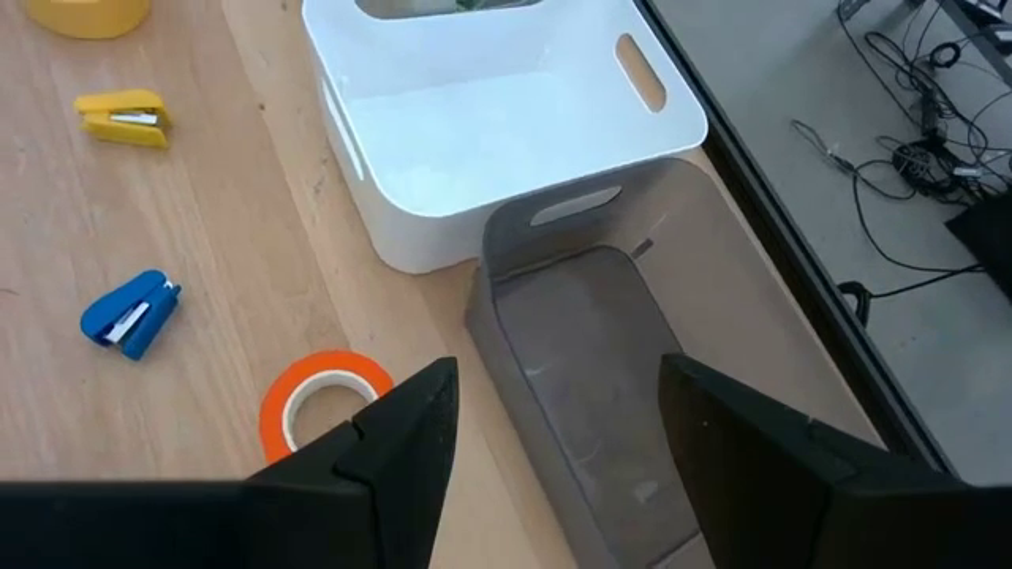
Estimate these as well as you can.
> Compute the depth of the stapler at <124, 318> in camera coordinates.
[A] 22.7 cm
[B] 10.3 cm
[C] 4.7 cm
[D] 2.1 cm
A
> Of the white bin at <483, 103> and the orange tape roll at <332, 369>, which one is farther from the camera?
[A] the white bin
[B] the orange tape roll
A
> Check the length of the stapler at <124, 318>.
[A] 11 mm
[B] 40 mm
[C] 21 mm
B
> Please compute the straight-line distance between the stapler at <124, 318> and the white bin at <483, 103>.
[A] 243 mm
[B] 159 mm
A
